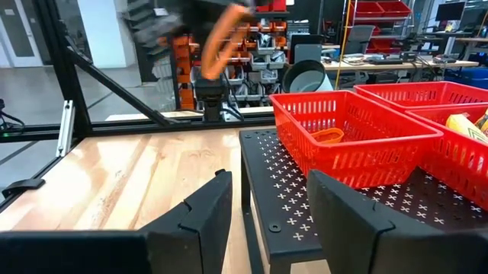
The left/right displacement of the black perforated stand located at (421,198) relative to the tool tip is 142 mm right.
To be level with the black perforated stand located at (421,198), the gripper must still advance 85 mm.
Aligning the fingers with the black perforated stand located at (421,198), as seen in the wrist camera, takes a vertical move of 68 mm down.
